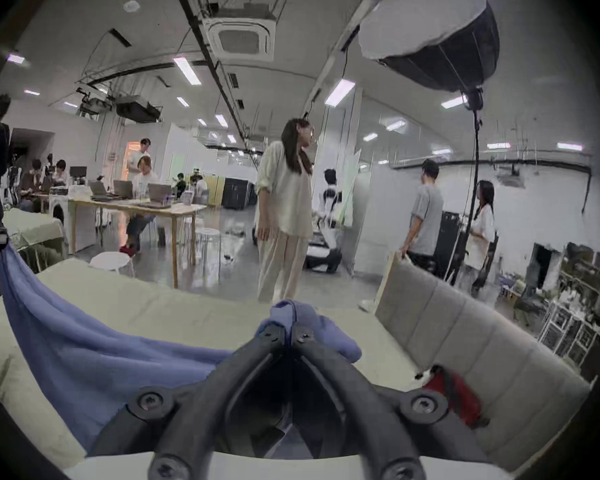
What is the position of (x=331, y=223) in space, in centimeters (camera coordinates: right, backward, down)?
(49.2, -295.9, -26.2)

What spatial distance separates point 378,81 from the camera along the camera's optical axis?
3952mm

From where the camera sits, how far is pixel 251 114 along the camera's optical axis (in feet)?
21.74

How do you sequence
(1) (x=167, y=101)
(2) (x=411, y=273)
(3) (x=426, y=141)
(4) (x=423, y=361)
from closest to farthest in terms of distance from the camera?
(4) (x=423, y=361) → (2) (x=411, y=273) → (1) (x=167, y=101) → (3) (x=426, y=141)

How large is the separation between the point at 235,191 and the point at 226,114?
122.28 inches

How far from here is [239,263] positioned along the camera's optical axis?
262.4cm

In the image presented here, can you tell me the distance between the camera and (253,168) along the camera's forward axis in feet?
24.67

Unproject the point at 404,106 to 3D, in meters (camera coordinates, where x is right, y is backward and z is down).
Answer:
(3.494, -4.800, -4.395)

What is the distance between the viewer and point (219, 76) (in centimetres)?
354.6

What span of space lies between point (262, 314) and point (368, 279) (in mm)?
2477

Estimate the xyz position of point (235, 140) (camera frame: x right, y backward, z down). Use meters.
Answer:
(-2.706, -7.231, -4.263)

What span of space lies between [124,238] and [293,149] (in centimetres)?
324.7

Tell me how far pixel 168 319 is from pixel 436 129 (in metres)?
8.60

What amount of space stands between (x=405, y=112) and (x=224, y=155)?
712.1 cm

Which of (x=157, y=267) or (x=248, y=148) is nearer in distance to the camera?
(x=157, y=267)

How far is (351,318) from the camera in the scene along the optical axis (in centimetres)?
94.7

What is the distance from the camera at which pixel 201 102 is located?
5.28 meters

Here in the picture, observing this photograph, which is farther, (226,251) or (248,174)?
(248,174)

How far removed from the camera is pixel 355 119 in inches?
199.50

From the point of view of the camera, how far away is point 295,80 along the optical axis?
4.74 meters

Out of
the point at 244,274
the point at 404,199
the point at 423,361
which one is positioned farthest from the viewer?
the point at 404,199

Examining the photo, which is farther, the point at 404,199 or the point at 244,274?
the point at 404,199

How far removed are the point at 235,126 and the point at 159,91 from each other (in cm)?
348.9
